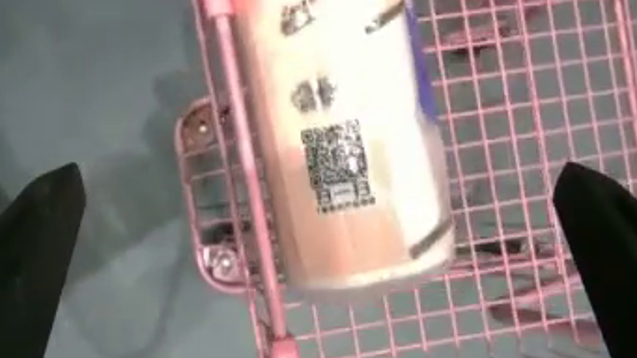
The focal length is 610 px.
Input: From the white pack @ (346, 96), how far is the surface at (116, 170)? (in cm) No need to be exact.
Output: ~77 cm
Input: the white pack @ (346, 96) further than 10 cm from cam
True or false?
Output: true
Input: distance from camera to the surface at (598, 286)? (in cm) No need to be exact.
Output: ~12 cm
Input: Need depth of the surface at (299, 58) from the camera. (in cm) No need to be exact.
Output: ~27 cm
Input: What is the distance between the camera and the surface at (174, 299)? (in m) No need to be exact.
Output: ~0.99 m
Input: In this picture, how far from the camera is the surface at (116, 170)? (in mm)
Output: ~963 mm
